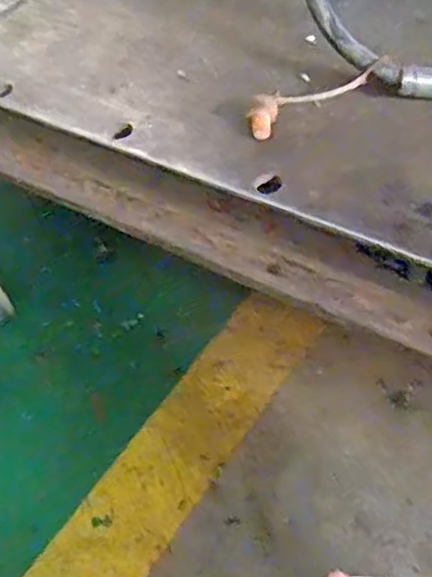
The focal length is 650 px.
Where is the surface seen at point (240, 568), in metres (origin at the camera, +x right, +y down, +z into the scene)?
(0.030, 0.343, 0.815)

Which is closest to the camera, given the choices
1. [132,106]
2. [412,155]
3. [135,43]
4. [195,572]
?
[412,155]

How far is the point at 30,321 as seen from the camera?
105.1cm

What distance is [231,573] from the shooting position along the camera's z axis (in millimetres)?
814

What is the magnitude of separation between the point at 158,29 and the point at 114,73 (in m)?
0.077

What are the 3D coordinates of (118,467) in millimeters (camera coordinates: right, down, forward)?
(-137, 250, 920)

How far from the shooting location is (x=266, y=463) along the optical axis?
91.0 cm

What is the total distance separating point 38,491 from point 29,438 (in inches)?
3.09

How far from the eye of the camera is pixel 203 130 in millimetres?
562

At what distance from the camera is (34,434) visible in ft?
3.199

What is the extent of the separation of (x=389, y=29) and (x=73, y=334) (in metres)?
0.656

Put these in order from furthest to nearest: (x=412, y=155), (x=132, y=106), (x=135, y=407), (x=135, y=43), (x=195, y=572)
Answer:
(x=135, y=407), (x=195, y=572), (x=135, y=43), (x=132, y=106), (x=412, y=155)

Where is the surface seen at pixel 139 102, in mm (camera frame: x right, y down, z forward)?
(-70, -171, 596)

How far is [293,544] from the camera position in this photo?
83.3 cm

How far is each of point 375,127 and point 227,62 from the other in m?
0.178

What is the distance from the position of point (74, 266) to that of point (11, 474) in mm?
360

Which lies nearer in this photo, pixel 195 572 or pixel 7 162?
pixel 7 162

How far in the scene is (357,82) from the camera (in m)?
0.530

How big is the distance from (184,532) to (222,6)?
63.4cm

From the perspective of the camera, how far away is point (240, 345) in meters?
1.037

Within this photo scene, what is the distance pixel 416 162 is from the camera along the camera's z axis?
1.613ft

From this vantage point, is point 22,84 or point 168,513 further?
point 168,513

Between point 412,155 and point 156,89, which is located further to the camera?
point 156,89
